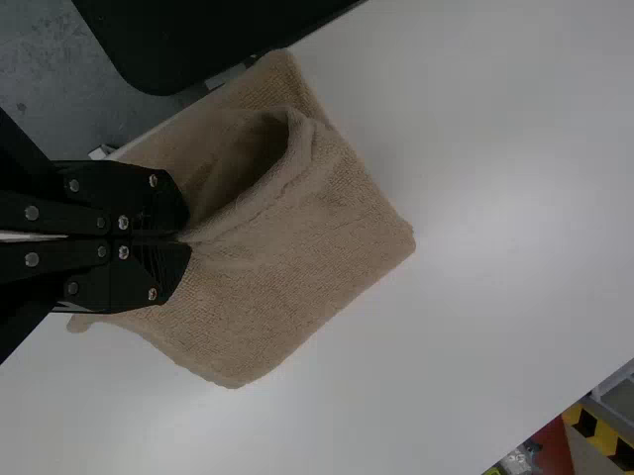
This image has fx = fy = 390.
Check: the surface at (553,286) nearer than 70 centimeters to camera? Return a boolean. True
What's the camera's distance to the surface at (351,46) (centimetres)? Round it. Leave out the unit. 29
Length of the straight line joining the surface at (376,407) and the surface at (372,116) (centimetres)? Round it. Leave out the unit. 31
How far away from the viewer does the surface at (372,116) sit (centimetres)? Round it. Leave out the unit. 32
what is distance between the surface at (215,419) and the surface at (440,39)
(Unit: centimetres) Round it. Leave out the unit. 39
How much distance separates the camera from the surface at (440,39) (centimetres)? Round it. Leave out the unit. 31
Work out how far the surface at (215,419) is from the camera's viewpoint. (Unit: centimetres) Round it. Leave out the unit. 37
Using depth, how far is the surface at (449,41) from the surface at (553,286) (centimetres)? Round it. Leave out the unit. 32
